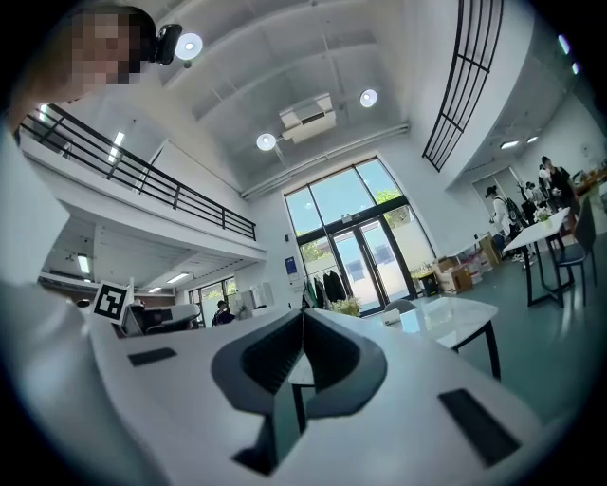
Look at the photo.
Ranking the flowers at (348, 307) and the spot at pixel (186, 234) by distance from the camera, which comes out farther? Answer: The spot at pixel (186, 234) is deeper.
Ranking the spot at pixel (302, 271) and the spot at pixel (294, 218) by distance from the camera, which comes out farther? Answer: The spot at pixel (294, 218) is deeper.
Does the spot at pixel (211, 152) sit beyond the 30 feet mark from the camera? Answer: No.
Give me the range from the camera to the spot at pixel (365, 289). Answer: 12 feet, roughly.
